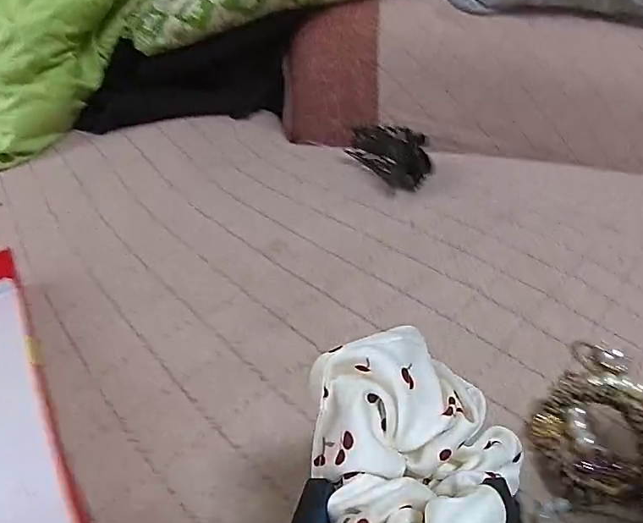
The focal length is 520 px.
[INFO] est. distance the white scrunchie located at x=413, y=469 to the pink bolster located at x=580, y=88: 0.565 metres
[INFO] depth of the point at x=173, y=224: 0.386 metres
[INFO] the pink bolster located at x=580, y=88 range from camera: 0.529 metres
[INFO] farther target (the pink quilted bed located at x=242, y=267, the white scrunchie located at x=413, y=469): the pink quilted bed
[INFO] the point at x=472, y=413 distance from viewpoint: 0.116 metres
